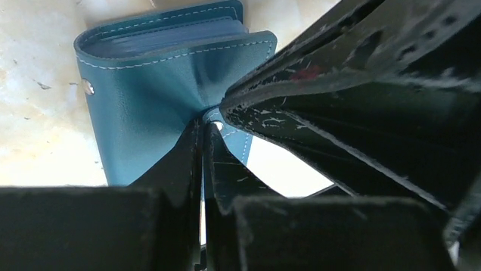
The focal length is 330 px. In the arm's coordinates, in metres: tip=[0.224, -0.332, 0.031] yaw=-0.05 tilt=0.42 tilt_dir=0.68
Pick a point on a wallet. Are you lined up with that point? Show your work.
Wallet: at (164, 59)
Where the gripper would land: (189, 107)
Offset right in the picture ≈ -0.016 m
Offset up in the picture ≈ 0.042 m
Picture right, in the arm's axes = (cos(yaw), sin(yaw)) = (cos(-0.05), sin(-0.05)) = (0.999, -0.050)
Picture up, in the arm's axes = (-sin(yaw), cos(yaw)) = (0.050, 0.999)
Move = offset right × picture right + offset up × picture up = -0.016 × (0.999, -0.050) + 0.042 × (0.050, 0.999) = (-0.014, 0.043) m
Target = tip + move = (0.224, -0.332) + (-0.014, 0.043) = (0.210, -0.289) m
Distance to move = √((-0.014)² + 0.043²) = 0.045 m
Lined up (within 0.02 m)? 0.045 ≥ 0.02, so no
